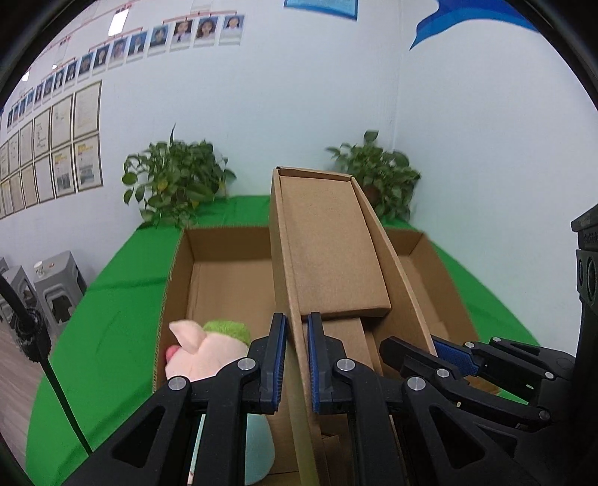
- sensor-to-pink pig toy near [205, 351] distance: 19.9 cm.
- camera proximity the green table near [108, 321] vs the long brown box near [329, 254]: The long brown box.
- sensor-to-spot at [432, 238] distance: 85.7 cm.
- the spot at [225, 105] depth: 85.4 cm.
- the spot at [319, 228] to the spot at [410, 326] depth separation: 4.4 cm.
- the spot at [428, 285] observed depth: 39.2 cm.
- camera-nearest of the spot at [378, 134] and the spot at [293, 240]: The spot at [293, 240].
